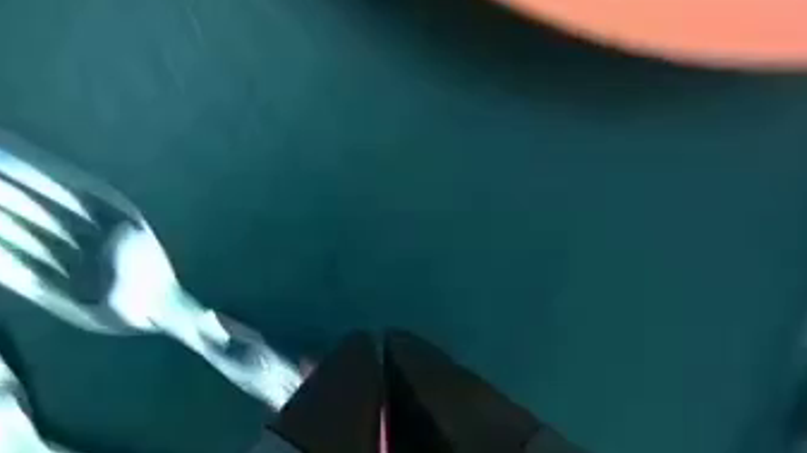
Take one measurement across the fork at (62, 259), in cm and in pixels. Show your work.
Physical size ≈ 2.9 cm
Endpoints: (38, 305), (104, 185)
Apparent size = √((104 - 38)² + (305 - 185)²) = 137 px
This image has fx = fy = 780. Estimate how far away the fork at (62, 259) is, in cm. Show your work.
Distance = focal length · physical size / apparent size = 780 · 2.9 / 137 = 16.5 cm
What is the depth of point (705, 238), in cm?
18.2
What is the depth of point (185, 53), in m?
0.17
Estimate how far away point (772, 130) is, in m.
0.18
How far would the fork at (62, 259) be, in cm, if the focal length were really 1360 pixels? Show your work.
Distance = focal length · physical size / apparent size = 1360 · 2.9 / 137 = 28.8 cm
